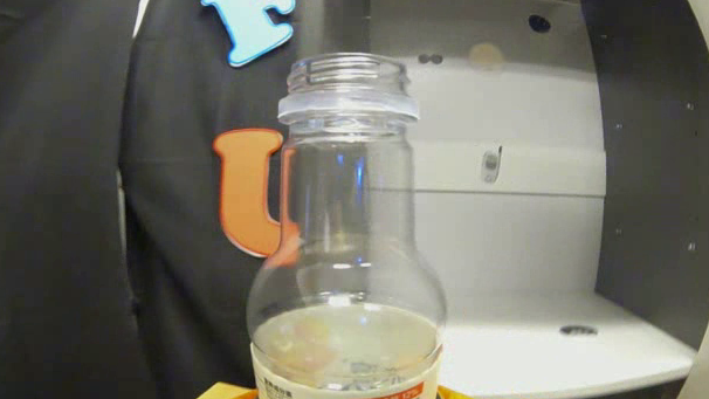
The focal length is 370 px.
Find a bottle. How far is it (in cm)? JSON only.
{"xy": [348, 296], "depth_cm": 9.7}
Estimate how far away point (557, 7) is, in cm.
44.4
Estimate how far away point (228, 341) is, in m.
0.77
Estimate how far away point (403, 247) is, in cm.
10.6
